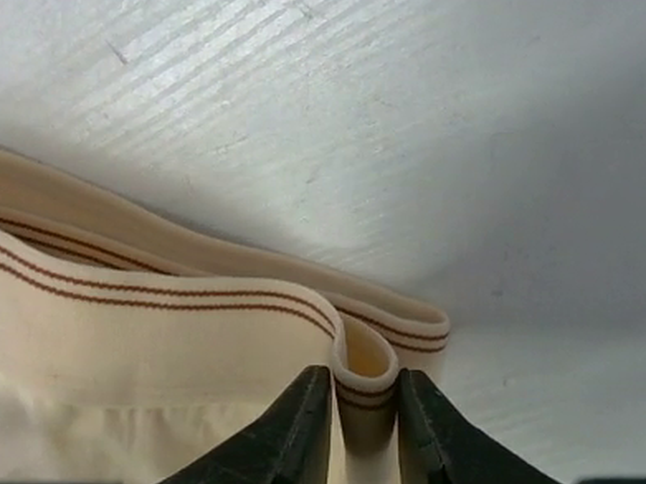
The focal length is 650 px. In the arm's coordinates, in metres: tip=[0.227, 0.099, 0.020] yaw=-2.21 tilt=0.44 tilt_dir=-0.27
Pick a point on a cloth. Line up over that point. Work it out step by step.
Cloth: at (91, 341)
Where the gripper would land: (351, 376)
Gap right in the image: about -0.070 m
Gap up in the image: about -0.002 m
Image right, in the arm's axes = (cos(yaw), sin(yaw)) = (cos(-2.21), sin(-2.21)) = (-0.597, -0.803)
Image up, in the arm's axes = (-sin(yaw), cos(yaw)) = (0.803, -0.597)
Move = gap right * image right + gap up * image up = -0.070 * (-0.597, -0.803) + (-0.002) * (0.803, -0.597) = (0.040, 0.057) m
Target = tip + move = (0.227, 0.099) + (0.040, 0.057) = (0.267, 0.156) m
Length of the move = sqrt(0.040^2 + 0.057^2) = 0.070 m
Already lined up (within 0.02 m)? 0.070 >= 0.02, so no
